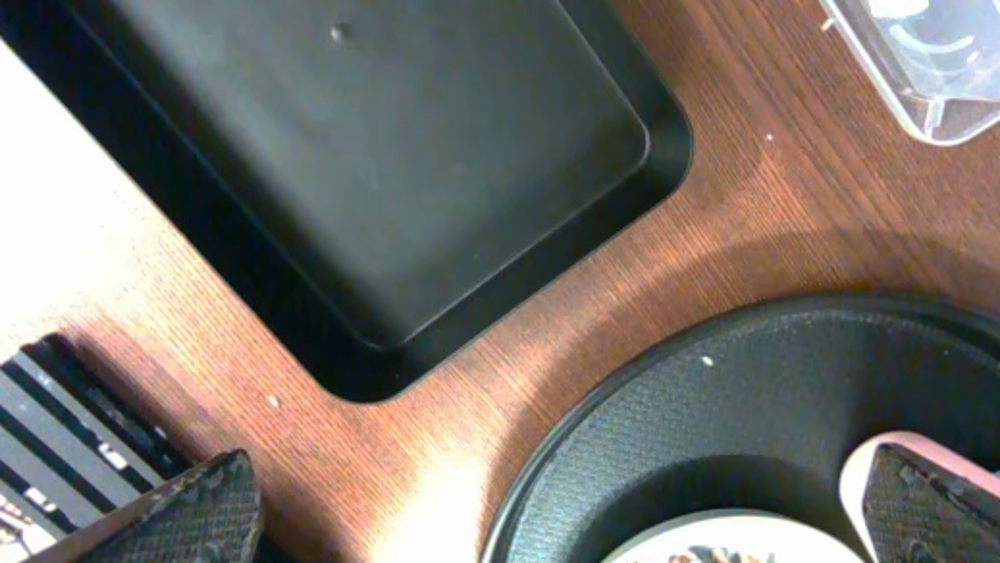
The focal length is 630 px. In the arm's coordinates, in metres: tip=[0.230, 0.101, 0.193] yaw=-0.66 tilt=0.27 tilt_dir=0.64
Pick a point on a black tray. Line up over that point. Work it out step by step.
Black tray: pixel (723, 425)
Spot straight below the gripper: (534, 247)
Gap right in the image ~ 0.098 m
Gap up in the image ~ -0.095 m
Image right, in the arm's axes = (cos(yaw), sin(yaw)) = (cos(-0.66), sin(-0.66)) = (0.790, -0.613)
Image up, in the arm's axes = (-sin(yaw), cos(yaw)) = (0.613, 0.790)
Move = gap right * image right + gap up * image up = 0.098 * (0.790, -0.613) + (-0.095) * (0.613, 0.790) = (0.019, -0.135) m
Goal = tip + move = (0.230, 0.101) + (0.019, -0.135) = (0.249, -0.034) m
Distance to move = sqrt(0.019**2 + (-0.135)**2) = 0.136 m
Lined up to begin with (within 0.02 m)? 0.136 >= 0.02, so no
